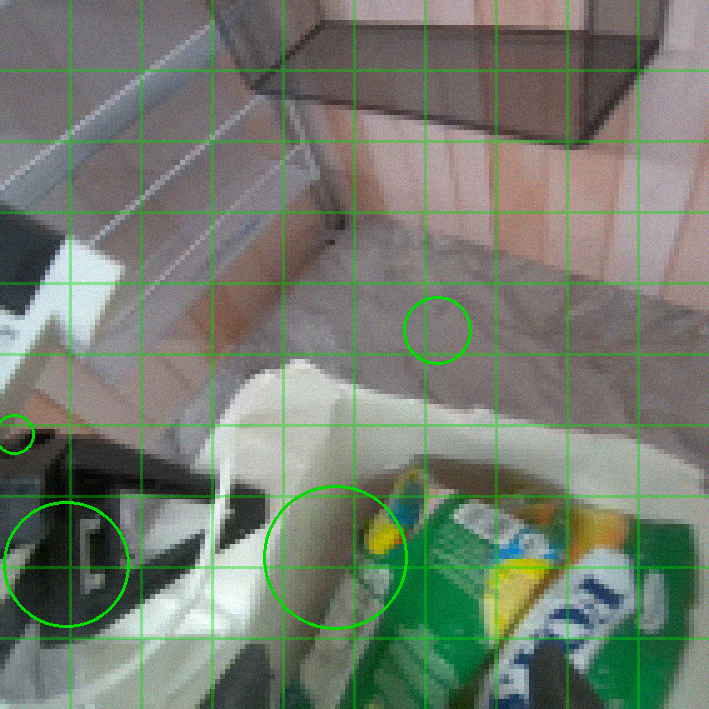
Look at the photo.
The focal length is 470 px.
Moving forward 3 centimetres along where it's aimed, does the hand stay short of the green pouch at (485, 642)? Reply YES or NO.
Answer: YES.
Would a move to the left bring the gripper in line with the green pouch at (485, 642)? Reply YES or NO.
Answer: NO.
